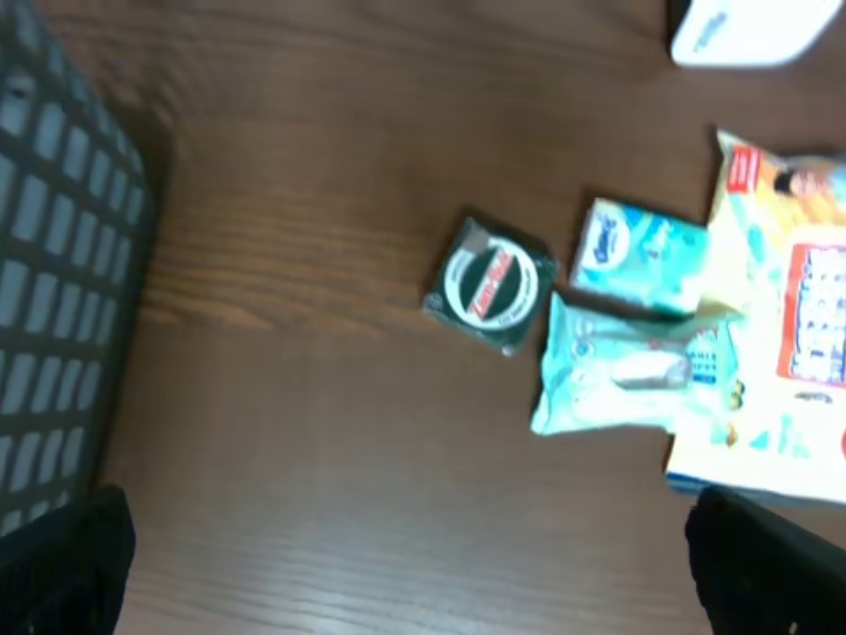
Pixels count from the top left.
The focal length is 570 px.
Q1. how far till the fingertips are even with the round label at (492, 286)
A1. 24.6 centimeters

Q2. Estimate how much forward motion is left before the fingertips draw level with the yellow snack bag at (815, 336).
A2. 21.8 centimeters

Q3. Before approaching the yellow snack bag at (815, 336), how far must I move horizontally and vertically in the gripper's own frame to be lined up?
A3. Right 23.6 centimeters; down 8.0 centimeters

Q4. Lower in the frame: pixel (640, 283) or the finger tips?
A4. The finger tips

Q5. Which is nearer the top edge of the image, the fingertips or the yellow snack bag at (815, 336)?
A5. The yellow snack bag at (815, 336)

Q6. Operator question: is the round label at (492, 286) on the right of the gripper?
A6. Yes

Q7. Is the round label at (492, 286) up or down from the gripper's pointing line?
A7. Down

